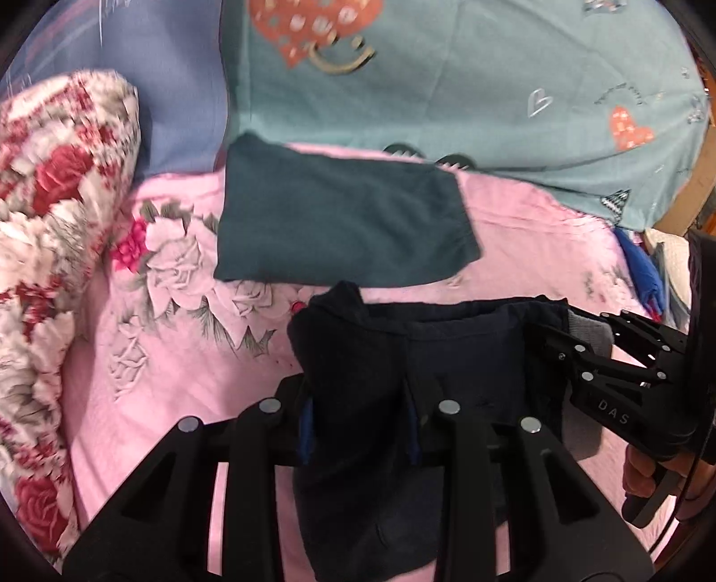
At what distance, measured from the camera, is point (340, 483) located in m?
0.099

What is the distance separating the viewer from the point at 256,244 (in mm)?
224

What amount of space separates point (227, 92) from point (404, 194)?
234mm

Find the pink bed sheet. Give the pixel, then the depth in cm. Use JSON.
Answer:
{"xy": [179, 358], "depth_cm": 17.4}

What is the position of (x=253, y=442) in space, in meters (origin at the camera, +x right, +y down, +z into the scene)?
(-0.028, 0.042, 0.061)

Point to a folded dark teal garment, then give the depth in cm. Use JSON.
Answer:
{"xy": [344, 224], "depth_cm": 24.9}

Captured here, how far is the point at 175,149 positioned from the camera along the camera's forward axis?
0.243 m

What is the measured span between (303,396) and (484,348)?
10.5 cm

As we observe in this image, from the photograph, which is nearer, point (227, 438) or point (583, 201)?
point (227, 438)

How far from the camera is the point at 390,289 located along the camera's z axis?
0.811 ft

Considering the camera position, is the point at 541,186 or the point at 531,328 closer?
the point at 531,328

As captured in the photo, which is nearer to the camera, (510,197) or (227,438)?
(227,438)

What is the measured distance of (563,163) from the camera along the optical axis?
0.339 m

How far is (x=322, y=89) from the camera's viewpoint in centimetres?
28.4

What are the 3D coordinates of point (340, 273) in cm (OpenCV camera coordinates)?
(-1.5, -1.0, 23.6)

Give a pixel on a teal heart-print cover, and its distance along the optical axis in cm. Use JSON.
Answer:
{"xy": [448, 80], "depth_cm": 26.6}

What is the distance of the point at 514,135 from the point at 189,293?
458 mm

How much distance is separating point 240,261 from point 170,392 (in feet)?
0.397

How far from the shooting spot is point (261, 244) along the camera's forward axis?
0.225m

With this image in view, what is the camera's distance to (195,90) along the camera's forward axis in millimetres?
212

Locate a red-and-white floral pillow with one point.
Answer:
(53, 224)
